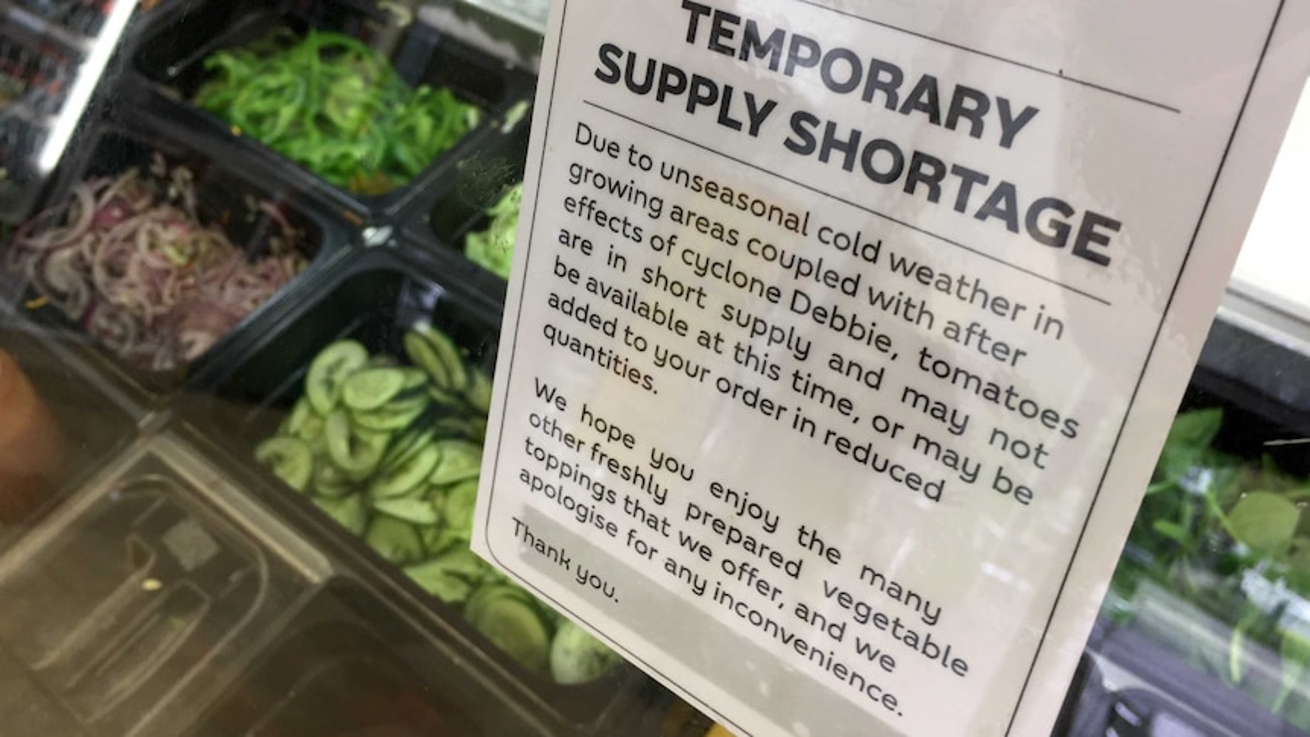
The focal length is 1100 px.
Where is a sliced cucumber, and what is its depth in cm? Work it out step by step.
Location: (515, 632)
Opposite edges: (485, 605), (547, 660)
Span in the image = sqrt((547 - 485)^2 + (660 - 605)^2) = 83 px
True span: about 3.6 cm
Depth = focal length * true span / span in the image = 1100 * 3.6 / 83 = 47.7 cm
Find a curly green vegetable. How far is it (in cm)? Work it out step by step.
Location: (335, 108)
Opposite edges: (207, 69), (453, 145)
Span in the image = sqrt((453 - 207)^2 + (145 - 69)^2) = 257 px
True span: about 17.5 cm
Depth = focal length * true span / span in the image = 1100 * 17.5 / 257 = 74.9 cm
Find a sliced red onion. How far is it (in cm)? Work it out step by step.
Location: (148, 265)
Opposite edges: (11, 243), (281, 286)
Span in the image = sqrt((281 - 11)^2 + (286 - 243)^2) = 273 px
True span: about 17.6 cm
Depth = focal length * true span / span in the image = 1100 * 17.6 / 273 = 70.9 cm
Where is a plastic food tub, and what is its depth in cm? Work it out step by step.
Location: (379, 327)
Opposite edges: (306, 300), (561, 724)
Span in the image = sqrt((561 - 306)^2 + (724 - 300)^2) = 495 px
True span: about 28.1 cm
Depth = focal length * true span / span in the image = 1100 * 28.1 / 495 = 62.4 cm
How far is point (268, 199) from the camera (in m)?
0.724
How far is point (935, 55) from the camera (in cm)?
24.6
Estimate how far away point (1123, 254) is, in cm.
24.0
